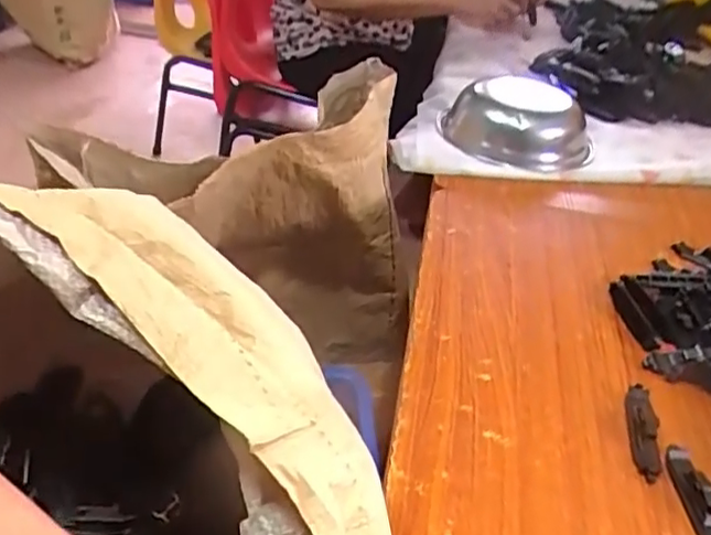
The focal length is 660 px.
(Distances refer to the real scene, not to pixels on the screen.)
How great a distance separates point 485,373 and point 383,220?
31.3 centimetres

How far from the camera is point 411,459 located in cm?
45.1

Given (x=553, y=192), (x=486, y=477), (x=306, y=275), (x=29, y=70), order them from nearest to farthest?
(x=486, y=477), (x=553, y=192), (x=306, y=275), (x=29, y=70)

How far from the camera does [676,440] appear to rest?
478 millimetres

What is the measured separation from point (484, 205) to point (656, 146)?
0.304m

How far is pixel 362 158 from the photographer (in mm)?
704

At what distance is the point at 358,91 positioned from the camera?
2.742 feet

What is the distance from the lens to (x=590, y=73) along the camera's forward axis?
3.148ft

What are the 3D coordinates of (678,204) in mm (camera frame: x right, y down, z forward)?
(370, -72, 753)

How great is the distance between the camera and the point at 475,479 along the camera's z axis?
0.447m

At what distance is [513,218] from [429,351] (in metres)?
0.233

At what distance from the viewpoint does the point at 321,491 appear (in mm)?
318

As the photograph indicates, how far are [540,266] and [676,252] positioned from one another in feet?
0.493

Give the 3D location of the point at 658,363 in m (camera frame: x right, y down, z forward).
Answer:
(0.250, 0.079, 0.546)

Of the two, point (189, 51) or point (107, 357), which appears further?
point (189, 51)

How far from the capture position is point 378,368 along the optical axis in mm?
971

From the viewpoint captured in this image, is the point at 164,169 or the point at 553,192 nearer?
the point at 164,169

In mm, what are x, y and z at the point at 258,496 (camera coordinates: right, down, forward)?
(-57, 135, 395)

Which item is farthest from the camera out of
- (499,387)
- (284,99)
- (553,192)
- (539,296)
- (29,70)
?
(29,70)

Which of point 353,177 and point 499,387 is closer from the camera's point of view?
point 499,387

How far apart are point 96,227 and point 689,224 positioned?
2.020 feet

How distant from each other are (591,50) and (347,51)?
449 mm

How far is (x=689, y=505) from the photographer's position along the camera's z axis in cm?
44.0
